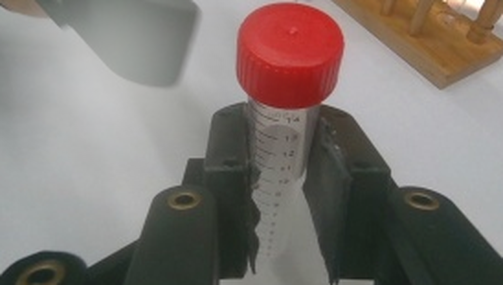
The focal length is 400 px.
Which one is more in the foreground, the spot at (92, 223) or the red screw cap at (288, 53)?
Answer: red screw cap at (288, 53)
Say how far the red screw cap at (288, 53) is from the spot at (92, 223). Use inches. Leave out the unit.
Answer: 7.4
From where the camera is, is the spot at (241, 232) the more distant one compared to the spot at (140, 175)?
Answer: No.
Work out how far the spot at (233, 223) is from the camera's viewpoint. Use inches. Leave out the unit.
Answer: 3.0
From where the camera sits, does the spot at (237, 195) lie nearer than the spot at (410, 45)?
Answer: Yes.
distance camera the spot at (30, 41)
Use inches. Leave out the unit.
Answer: 11.8
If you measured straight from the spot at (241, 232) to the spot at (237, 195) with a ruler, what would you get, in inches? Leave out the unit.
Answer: 0.3
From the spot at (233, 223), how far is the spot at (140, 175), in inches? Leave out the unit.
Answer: 6.7
